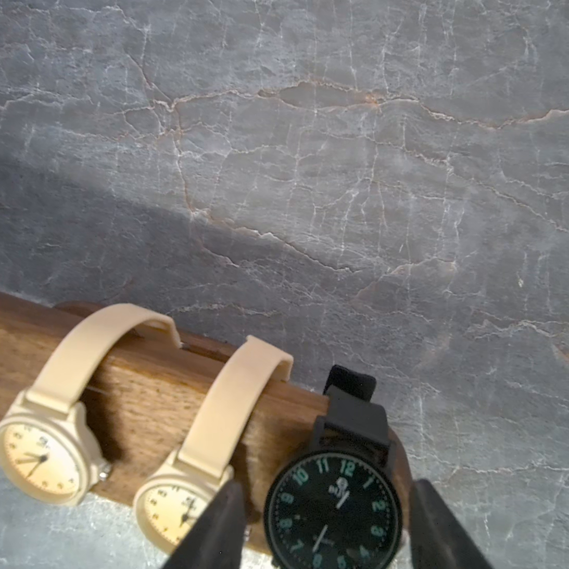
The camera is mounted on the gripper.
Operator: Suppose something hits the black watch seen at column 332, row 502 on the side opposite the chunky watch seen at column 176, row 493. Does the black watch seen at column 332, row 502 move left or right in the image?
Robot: left
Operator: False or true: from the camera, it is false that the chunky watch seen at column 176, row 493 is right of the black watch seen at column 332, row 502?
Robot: true
